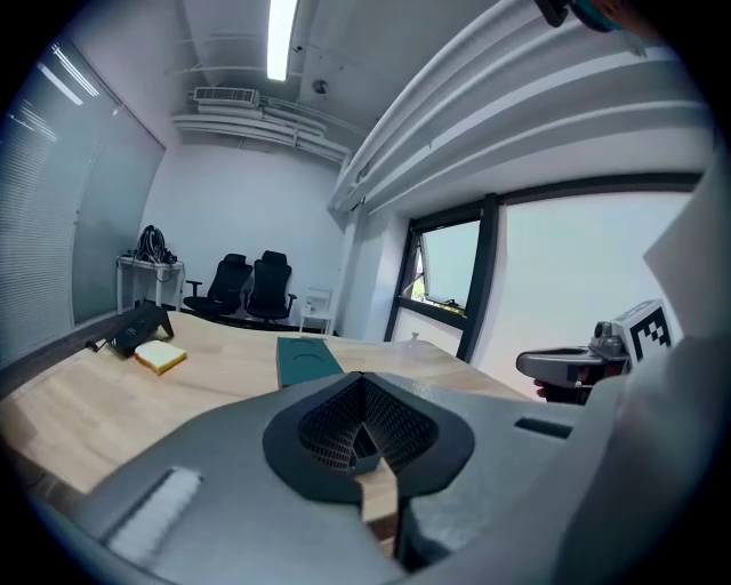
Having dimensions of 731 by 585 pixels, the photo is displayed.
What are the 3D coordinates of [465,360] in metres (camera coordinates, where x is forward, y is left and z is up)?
(1.015, -0.670, -0.472)

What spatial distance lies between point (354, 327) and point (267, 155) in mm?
2909

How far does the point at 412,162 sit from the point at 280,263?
206.6 cm

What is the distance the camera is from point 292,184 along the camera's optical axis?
2.31 metres

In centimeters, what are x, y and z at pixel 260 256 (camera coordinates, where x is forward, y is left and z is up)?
(228.1, 152.8, 49.4)

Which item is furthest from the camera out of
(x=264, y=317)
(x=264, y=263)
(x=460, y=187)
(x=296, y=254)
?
(x=296, y=254)

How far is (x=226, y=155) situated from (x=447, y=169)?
119.71 inches

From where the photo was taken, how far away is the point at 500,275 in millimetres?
970

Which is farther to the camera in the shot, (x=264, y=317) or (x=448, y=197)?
(x=264, y=317)

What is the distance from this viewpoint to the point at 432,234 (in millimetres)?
1720

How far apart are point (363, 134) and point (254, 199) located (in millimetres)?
1876

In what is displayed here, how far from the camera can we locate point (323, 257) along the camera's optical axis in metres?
2.68

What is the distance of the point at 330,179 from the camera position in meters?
2.54

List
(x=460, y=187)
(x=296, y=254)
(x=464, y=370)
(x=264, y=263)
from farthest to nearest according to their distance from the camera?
(x=296, y=254)
(x=264, y=263)
(x=460, y=187)
(x=464, y=370)

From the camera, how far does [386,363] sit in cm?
63.9

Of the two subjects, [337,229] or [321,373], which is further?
[337,229]

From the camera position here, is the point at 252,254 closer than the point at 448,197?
No

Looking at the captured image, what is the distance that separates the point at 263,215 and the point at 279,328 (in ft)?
5.67

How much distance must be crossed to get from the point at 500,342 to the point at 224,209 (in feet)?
11.23

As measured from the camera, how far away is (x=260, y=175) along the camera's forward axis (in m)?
2.08

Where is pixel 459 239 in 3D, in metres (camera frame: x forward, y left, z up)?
(1.401, -0.846, 0.456)

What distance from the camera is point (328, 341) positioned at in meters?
0.75

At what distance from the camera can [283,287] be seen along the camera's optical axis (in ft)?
7.68
